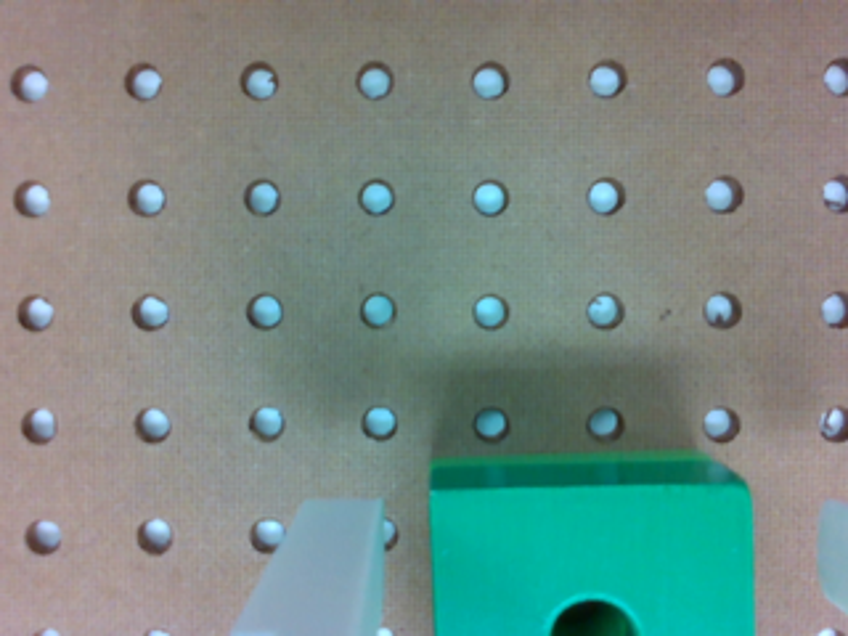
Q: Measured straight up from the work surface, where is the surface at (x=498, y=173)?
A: Its height is 0cm.
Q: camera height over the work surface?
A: The camera is at 18cm.
